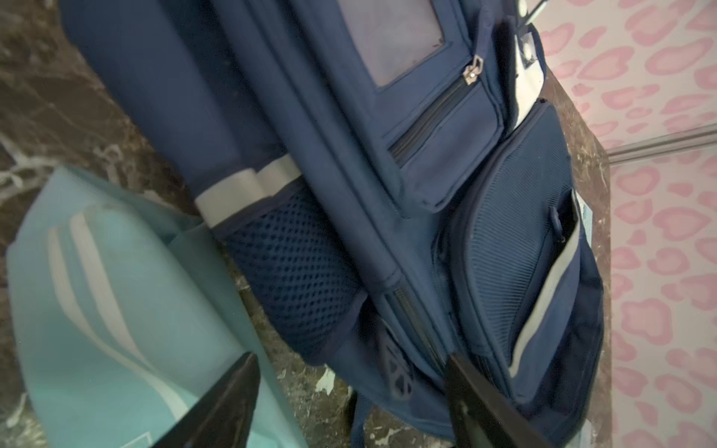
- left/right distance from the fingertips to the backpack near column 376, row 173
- 0.012 m to the right
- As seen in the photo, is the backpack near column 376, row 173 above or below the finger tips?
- above
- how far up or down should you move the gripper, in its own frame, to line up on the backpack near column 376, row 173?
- 0.057 m up
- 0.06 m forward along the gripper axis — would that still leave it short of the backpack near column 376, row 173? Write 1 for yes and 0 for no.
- 0
